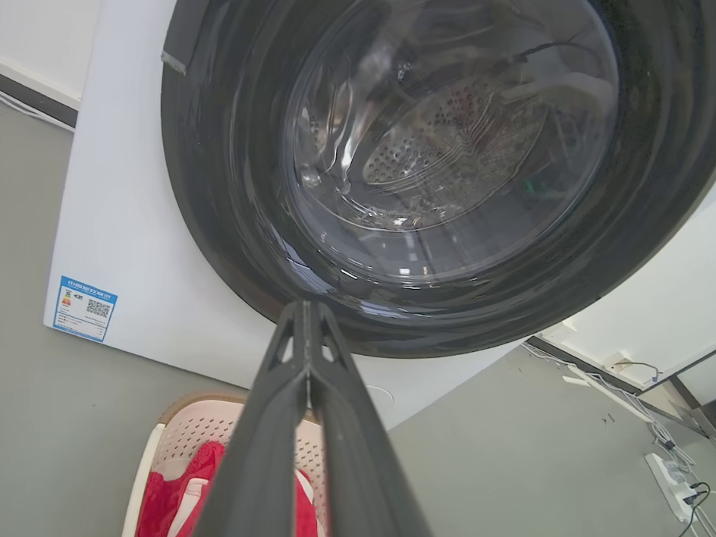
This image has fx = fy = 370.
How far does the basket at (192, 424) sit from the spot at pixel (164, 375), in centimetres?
12.8
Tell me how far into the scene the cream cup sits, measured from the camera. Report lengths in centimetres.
Not in frame
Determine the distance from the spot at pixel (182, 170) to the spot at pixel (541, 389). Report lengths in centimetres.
103.3
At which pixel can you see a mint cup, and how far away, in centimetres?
Not in view
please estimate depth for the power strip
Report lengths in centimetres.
114.1
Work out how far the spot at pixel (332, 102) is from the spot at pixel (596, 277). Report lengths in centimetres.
32.7
